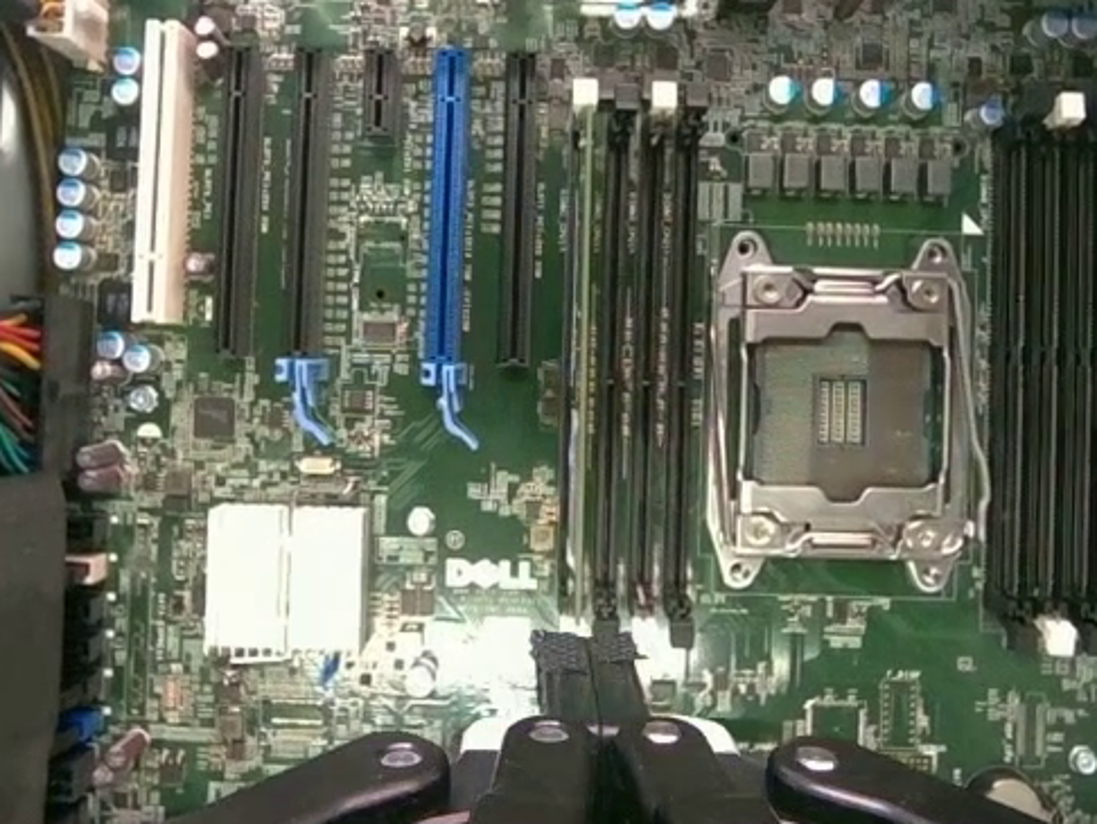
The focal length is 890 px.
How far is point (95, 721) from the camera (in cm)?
25.9
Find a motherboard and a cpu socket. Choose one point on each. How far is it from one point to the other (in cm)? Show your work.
Motherboard: at (592, 274), depth ≈ 26.3 cm
Cpu socket: at (847, 454), depth ≈ 26.0 cm
Difference across the image ≈ 9.2 cm
Depth difference = 26.3 − 26.0 = 0.3 cm
Straight-line distance = √(difference across the image² + depth difference²) = √(9.2² + 0.3²) = 9.2 cm
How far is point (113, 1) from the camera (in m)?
0.267
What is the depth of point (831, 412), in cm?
26.1
